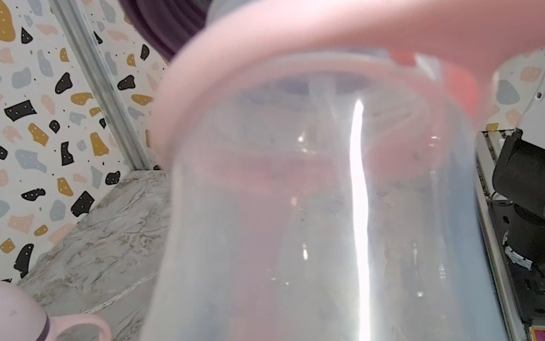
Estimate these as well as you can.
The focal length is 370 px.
camera distance difference the spot at (x=104, y=125) vs the spot at (x=41, y=2) ... 12.3 centimeters
the spot at (x=8, y=143) z-depth ... 68.0 centimeters
the spot at (x=91, y=177) or the spot at (x=540, y=214) nearer camera ... the spot at (x=540, y=214)
the spot at (x=100, y=69) camera range ... 83.6 centimeters
depth to the spot at (x=148, y=90) ... 85.1 centimeters
the spot at (x=100, y=69) to the spot at (x=104, y=125) straight line ... 11.2 centimeters
true distance the spot at (x=148, y=90) to the spot at (x=91, y=177) ... 21.0 centimeters
